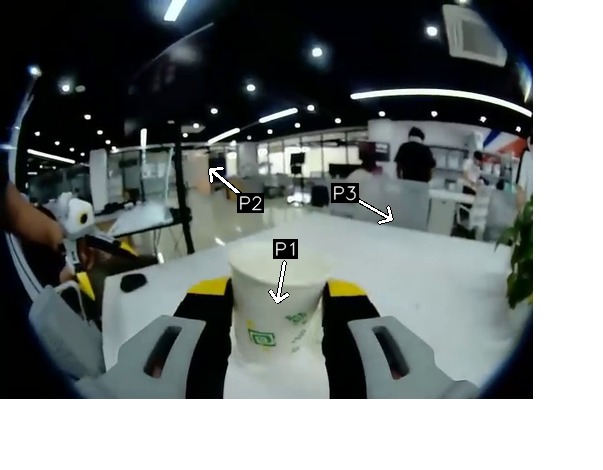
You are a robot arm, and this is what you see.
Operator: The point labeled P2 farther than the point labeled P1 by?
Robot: The gap is 5.59m.
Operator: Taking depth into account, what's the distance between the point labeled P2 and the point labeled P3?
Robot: Estimated: 5.74m.
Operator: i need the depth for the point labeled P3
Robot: 0.83m from the camera.
